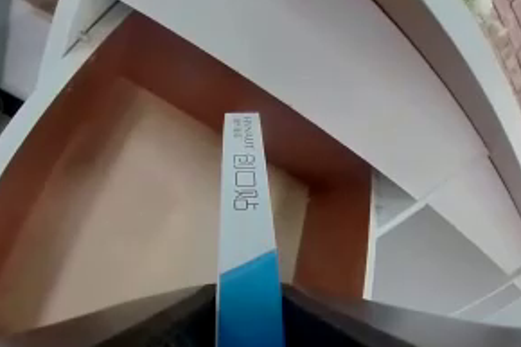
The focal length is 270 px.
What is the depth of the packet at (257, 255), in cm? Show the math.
Physical size ≈ 2.2 cm
Edges: (220, 255), (277, 255)
Size in pixels = 277 − 220 = 57 px
Distance from the camera = focal length × physical size / size in pixels = 270 × 2.2 / 57 = 10.4 cm
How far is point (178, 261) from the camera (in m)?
0.231
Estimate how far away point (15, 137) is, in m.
0.116
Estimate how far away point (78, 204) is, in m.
0.200
